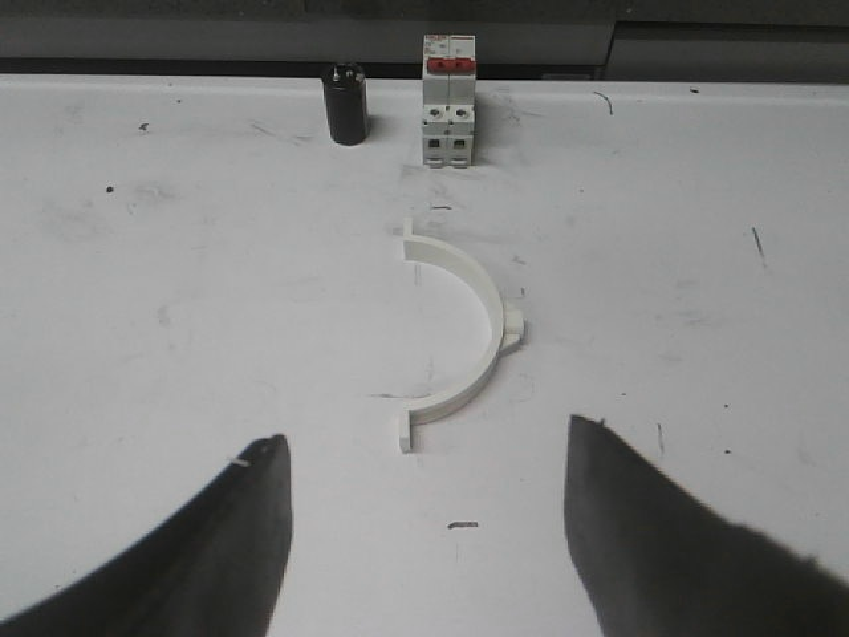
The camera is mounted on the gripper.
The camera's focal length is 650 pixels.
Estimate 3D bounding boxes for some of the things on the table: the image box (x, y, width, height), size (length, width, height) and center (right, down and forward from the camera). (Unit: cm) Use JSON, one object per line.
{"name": "white curved plastic bracket", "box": [399, 218, 125, 235], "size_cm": [13.9, 7.1, 1.7], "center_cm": [2.2, 0.7, 38.8]}

